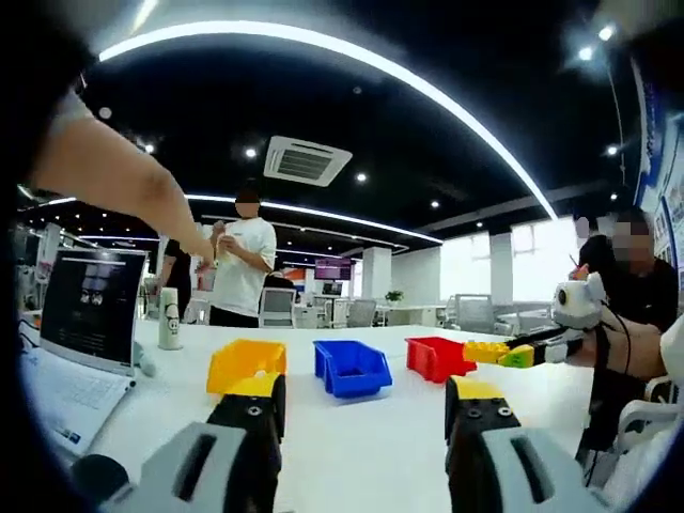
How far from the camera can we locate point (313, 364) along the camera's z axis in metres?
0.56

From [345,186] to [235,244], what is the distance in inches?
110.47

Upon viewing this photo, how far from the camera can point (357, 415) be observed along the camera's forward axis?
1.004 feet

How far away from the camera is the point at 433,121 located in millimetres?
1992

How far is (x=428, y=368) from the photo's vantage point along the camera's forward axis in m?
0.46

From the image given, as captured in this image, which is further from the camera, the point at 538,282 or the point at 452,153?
the point at 538,282

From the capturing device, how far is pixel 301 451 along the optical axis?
0.20 m

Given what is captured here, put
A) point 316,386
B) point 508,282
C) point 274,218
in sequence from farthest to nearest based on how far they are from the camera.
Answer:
point 274,218
point 508,282
point 316,386

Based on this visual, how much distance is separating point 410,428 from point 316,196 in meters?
4.07

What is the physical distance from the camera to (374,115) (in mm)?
2010

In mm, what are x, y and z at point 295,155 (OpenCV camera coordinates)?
(-696, -1345, 2228)

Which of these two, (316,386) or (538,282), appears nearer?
(316,386)

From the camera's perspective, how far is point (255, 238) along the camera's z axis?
1.36 metres

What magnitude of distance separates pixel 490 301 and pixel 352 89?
2592 mm

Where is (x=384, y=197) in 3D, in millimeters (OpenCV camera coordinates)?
(495, -1415, 3941)

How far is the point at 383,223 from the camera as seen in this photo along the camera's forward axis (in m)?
4.88

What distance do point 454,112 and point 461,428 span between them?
2249 mm

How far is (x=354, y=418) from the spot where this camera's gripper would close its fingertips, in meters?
0.24

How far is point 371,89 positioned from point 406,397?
236.4 cm

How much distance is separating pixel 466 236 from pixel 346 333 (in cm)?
489.1

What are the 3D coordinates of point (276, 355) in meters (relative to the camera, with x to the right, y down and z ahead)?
(-0.142, 0.142, 0.362)

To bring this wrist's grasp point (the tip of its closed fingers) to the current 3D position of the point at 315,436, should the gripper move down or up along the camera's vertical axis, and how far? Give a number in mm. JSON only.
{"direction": "down", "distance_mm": 162}

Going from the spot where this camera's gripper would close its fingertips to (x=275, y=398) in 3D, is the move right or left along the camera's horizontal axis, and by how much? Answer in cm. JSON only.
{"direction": "left", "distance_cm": 3.4}

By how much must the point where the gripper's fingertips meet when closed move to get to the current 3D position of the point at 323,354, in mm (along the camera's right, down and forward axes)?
(-65, 108, 303)

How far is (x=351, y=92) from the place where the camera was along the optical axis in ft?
5.46

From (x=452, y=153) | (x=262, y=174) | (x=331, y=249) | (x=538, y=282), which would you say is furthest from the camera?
(x=331, y=249)

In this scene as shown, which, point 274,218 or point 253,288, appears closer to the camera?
point 253,288
